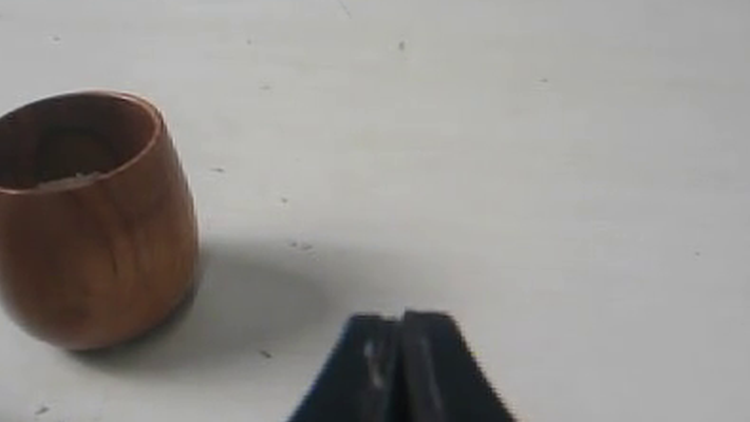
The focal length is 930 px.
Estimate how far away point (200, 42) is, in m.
0.55
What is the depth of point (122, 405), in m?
0.33
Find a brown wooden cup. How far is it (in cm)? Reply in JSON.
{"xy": [82, 208], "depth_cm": 30.5}
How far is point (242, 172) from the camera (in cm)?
44.1
